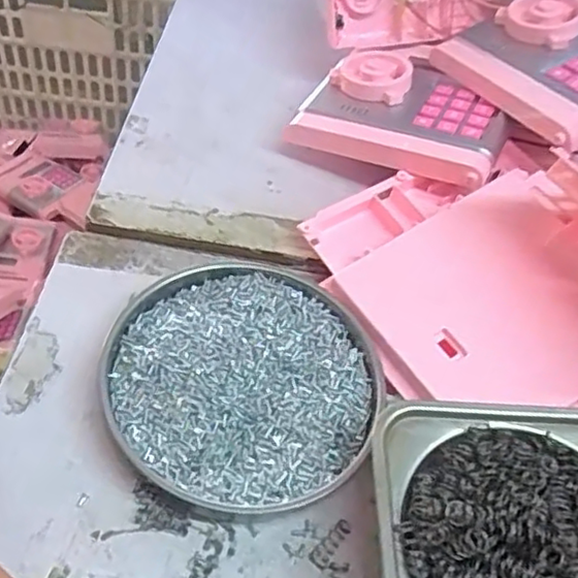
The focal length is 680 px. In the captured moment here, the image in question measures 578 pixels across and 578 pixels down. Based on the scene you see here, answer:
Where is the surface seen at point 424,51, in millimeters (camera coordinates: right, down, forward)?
(97, -171, 488)

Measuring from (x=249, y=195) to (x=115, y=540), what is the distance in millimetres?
224

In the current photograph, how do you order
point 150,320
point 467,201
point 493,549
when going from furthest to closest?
point 467,201, point 150,320, point 493,549

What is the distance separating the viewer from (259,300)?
0.369m

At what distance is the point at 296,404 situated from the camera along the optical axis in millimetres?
340

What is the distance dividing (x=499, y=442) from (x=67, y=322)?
223mm

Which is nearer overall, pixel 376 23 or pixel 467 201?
pixel 467 201

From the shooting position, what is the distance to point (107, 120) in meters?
1.380

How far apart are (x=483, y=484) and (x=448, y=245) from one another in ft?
0.461

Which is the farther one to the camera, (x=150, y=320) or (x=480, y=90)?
(x=480, y=90)

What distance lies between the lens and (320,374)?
35.0cm

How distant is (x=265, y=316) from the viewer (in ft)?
1.196

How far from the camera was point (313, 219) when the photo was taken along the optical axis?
0.413 m

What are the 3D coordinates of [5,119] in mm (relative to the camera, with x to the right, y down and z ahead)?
(-608, -363, 1385)

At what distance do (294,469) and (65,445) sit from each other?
11.0 cm

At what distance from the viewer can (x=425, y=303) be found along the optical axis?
37.0cm

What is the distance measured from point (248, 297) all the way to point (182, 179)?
11.6 cm

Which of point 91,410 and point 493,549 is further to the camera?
point 91,410

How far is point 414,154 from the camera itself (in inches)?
16.53

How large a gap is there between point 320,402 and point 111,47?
3.604ft

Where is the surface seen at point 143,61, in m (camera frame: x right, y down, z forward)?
(-0.278, -0.437, 1.259)

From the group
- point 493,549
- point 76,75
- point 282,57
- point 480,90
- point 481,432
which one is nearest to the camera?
point 493,549

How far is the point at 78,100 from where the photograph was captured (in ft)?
4.426
